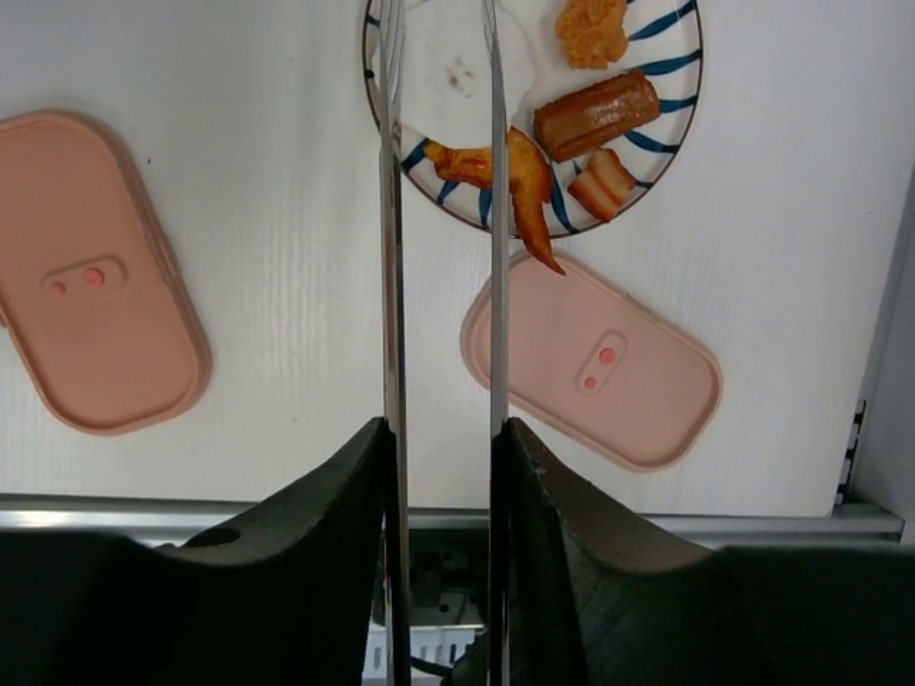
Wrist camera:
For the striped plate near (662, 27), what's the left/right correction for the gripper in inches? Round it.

Right: 5 inches.

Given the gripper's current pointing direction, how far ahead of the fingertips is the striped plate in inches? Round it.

11 inches.

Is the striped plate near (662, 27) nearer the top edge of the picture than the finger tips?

Yes.

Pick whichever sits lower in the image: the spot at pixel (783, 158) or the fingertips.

The fingertips.

